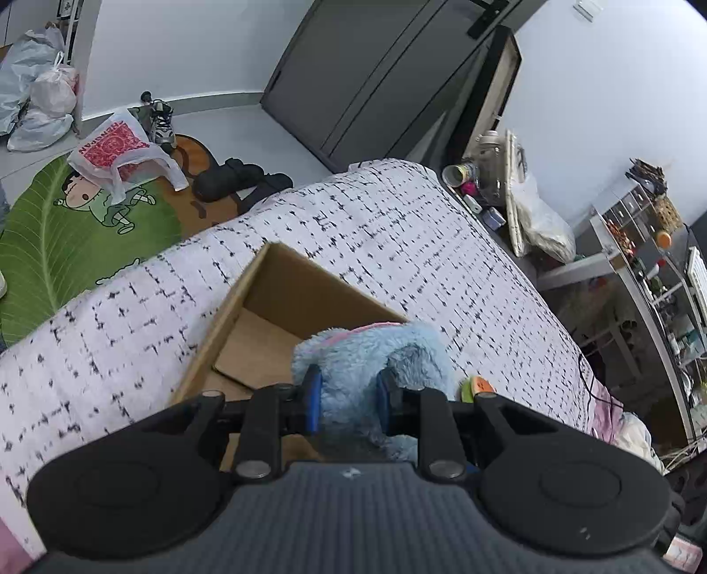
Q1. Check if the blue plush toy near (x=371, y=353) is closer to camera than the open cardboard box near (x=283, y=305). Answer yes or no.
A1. yes

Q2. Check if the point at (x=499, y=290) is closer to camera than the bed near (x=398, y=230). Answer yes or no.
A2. no

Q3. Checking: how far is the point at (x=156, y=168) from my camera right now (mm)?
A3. 802 mm

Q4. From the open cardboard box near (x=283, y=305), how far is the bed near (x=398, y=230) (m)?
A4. 0.270 m

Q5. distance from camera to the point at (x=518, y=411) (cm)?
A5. 8.1 cm

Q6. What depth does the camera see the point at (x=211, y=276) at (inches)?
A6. 11.3 in

